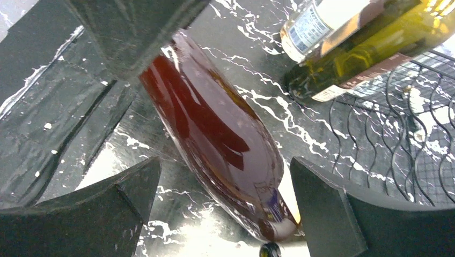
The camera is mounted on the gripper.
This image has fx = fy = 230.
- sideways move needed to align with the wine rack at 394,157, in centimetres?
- Roughly 30.0cm right.
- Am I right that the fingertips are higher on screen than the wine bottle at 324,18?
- No.
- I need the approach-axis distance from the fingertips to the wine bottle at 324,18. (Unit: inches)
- Approximately 9.0in.
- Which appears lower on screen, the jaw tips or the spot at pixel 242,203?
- The spot at pixel 242,203 is lower in the photo.
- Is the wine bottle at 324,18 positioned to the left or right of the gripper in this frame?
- right
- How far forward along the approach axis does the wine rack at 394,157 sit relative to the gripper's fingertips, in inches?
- About 5.6in, forward only.
